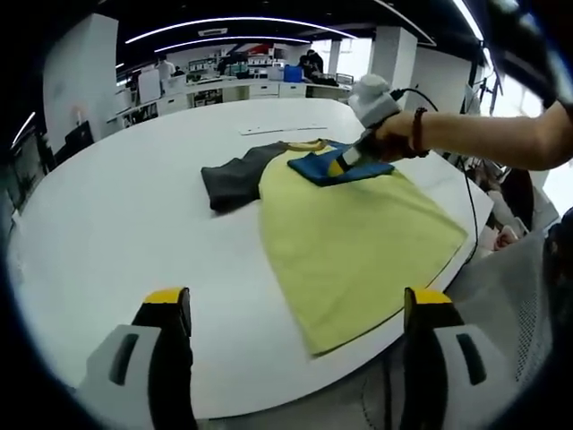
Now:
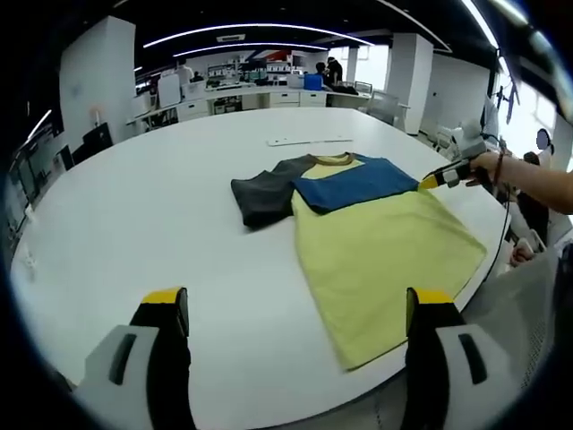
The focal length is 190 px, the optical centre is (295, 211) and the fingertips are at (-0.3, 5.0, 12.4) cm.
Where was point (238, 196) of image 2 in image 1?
[207, 182]
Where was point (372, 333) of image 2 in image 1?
[341, 317]
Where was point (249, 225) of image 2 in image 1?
[216, 209]
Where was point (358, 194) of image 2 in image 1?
[327, 178]
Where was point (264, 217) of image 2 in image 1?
[230, 200]
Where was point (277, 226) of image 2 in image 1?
[244, 209]
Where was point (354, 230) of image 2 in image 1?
[322, 212]
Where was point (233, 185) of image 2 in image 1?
[203, 173]
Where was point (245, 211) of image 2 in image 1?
[213, 196]
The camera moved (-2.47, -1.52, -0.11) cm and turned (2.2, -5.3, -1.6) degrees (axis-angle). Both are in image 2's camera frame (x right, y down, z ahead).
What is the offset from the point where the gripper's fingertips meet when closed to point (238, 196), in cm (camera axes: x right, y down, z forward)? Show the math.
Same point in image 1: (207, 182)
Lens distortion: small
Corrected for the turn = (207, 182) rotated by (-2.2, 5.3, 1.6) degrees = (229, 188)
Disparity in x = 229 - 238 = -9 px, too small to triangulate
Depth ≈ 31.7 cm
Right of the camera ≈ -9.8 cm
Down from the camera ≈ -2.6 cm
From the fingertips = (right, down, depth) - fingertips = (-9.8, -2.6, 31.7) - (-0.3, 5.0, 12.4) = (-9.5, -7.6, 19.3) cm
Would the fingertips close on that exact spot? no
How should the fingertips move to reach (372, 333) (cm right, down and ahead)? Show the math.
Same point in image 1: (341, 317)
Lens distortion: too large to triangulate
Depth ≈ 16.6 cm
Right of the camera ≈ 8.7 cm
Down from the camera ≈ 13.6 cm
From the fingertips = (right, down, depth) - fingertips = (8.7, 13.6, 16.6) - (-0.3, 5.0, 12.4) = (9.0, 8.6, 4.2) cm
Would the fingertips close on that exact spot? no
